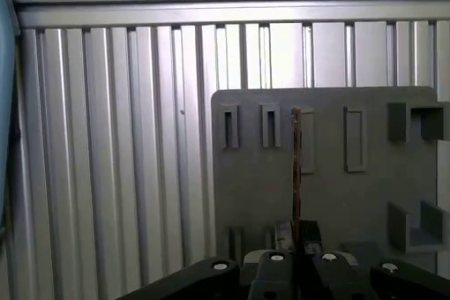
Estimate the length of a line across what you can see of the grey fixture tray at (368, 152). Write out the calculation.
Actual size ≈ 20.6 cm
Opposite edges: (214, 178), (436, 178)
Size in pixels = 436 − 214 = 222 px
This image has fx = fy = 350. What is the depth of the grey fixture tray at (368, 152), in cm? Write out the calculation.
Depth = focal length × actual size ÷ size in pixels = 350 × 20.6 ÷ 222 = 32.5 cm
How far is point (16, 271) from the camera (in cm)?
31.8
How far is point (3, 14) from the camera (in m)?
0.276
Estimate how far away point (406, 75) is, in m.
0.325
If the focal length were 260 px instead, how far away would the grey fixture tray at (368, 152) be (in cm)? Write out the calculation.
Depth = focal length × actual size ÷ size in pixels = 260 × 20.6 ÷ 222 = 24.1 cm
